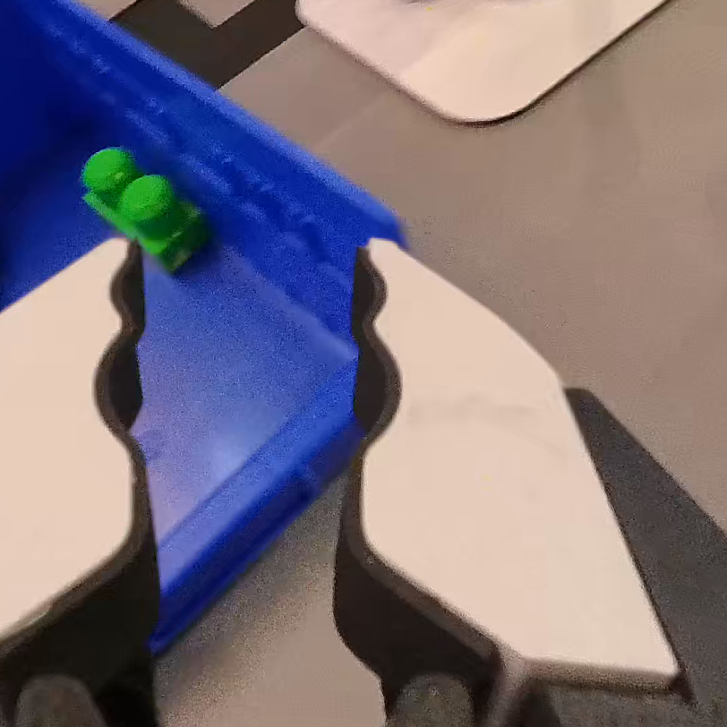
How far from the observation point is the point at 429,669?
0.072 meters

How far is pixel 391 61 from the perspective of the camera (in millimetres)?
379

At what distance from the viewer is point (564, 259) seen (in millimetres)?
316

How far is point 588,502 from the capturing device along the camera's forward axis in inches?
3.25

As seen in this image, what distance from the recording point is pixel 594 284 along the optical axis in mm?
309

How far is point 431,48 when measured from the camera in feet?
1.241

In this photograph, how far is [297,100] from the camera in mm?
382

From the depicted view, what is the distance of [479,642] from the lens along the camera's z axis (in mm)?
68

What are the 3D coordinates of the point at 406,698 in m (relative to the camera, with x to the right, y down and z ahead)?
(0.003, 0.027, 0.063)

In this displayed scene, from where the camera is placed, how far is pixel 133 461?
0.079 meters
